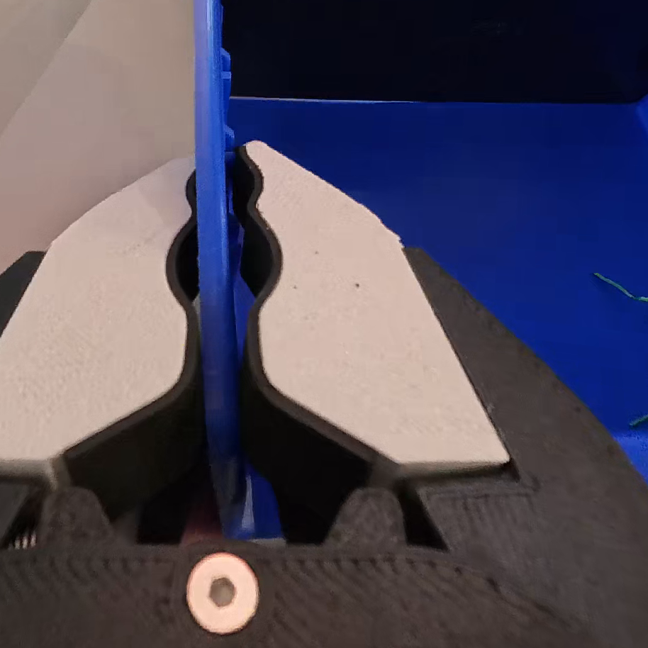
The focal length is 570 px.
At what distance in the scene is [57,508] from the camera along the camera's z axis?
60 millimetres

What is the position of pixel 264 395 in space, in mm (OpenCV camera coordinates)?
(-8, 8, 74)

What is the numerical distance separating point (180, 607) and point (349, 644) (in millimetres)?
14

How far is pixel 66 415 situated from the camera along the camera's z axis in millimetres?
68

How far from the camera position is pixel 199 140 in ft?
0.321

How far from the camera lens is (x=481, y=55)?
0.206 meters

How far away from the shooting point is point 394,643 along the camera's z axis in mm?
55

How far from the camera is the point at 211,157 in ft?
0.316

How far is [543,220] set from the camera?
226 mm

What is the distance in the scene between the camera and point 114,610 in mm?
52

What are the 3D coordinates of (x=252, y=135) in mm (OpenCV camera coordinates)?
(-27, -72, 204)

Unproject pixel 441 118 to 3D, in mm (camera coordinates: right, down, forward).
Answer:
(46, -85, 229)

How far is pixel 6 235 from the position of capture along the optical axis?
0.241 meters
